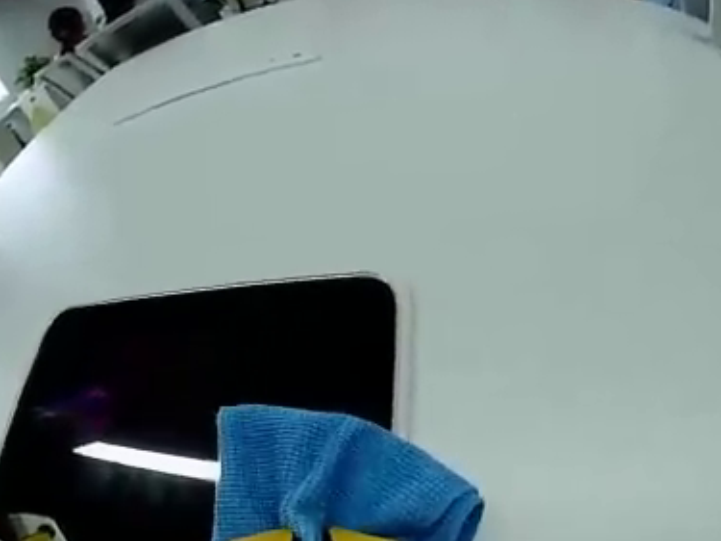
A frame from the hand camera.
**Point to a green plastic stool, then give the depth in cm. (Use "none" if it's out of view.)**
none

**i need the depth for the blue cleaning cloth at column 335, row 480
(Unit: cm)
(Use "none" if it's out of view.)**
10.3

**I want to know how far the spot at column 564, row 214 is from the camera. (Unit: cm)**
20.1

